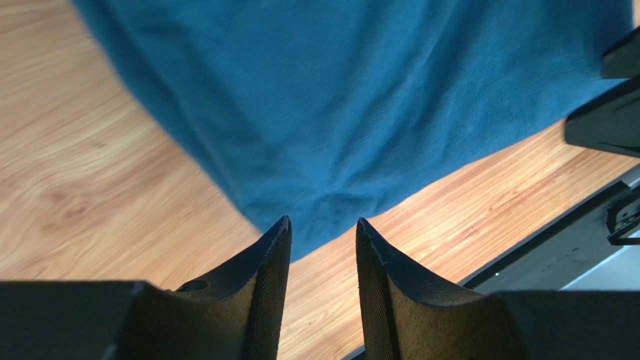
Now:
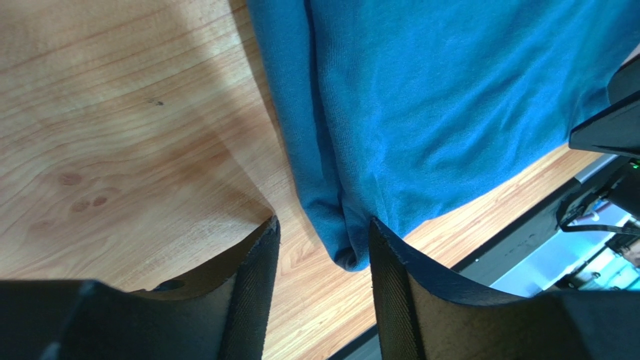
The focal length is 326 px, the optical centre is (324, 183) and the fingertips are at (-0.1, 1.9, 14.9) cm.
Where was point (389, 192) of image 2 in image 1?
[313, 196]
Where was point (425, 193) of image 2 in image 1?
[351, 193]
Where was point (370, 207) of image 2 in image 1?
[297, 209]
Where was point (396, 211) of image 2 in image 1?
[326, 212]
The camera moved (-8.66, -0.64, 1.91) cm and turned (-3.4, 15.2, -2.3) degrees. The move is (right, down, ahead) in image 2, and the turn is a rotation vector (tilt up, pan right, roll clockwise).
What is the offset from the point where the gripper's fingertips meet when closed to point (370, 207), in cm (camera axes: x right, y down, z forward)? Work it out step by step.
In image 1: (297, 209)
Lens distortion: small
Corrected for the turn = (297, 209) rotated by (3.4, -15.2, 2.3) degrees = (205, 187)
Shift in x = 205 - 370 = -165 px
Pixels from centre = 205 - 324 = -119 px
Depth = (focal length · move right - pixels from centre · move ahead) / shift = (326 · (-8.66) - (-119) · 1.91) / (-165) = (-2823.16 - (-227.29)) / (-165) = -2595.87 / (-165) = 15.7 cm
Right of the camera = (x - centre x) · depth / focal length = (370 - 324) · 15.7 / 326 = 2.2 cm
Down from the camera = (y - centre y) · depth / focal length = (207 - 183) · 15.7 / 326 = 1.2 cm
From the fingertips = (right, down, depth) - fingertips = (2.2, 1.2, 15.7) - (-0.1, 1.9, 14.9) = (2.3, -0.7, 0.8) cm
Between the fingers? maybe
